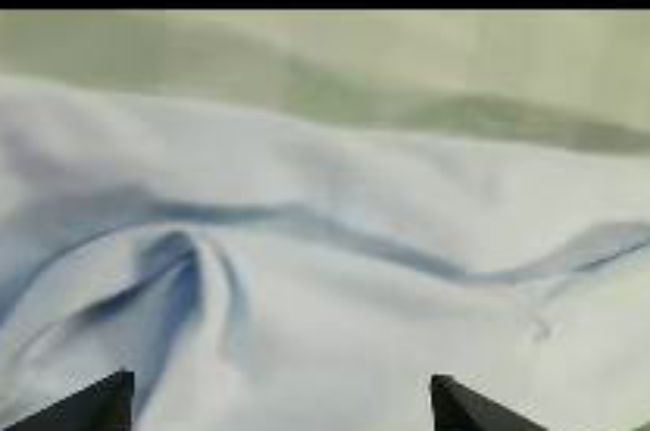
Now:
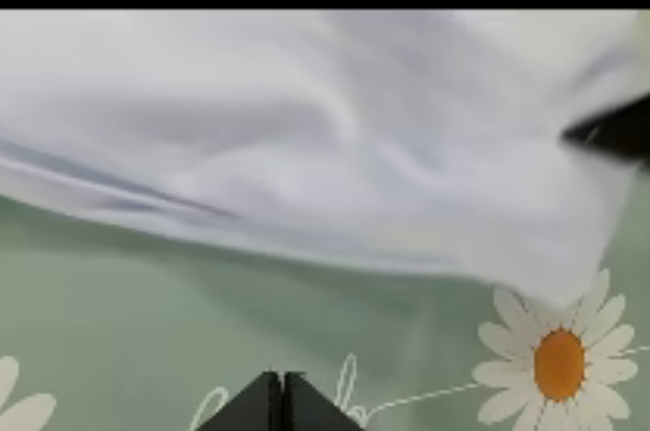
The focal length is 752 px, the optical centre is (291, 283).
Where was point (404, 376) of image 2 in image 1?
out of view
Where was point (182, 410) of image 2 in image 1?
out of view
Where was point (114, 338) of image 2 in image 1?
out of view
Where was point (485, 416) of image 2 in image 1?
out of view
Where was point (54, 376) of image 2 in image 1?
out of view
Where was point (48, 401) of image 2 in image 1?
out of view
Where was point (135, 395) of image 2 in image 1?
out of view
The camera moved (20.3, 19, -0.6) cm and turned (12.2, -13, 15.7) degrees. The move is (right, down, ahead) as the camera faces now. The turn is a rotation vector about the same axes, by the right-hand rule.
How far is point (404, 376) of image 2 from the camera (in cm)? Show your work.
Match in image 1: out of view, so can't triangulate
Estimated depth ≈ 35.5 cm
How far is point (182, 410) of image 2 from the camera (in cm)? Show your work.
Match in image 1: out of view, so can't triangulate
Estimated depth ≈ 30.3 cm
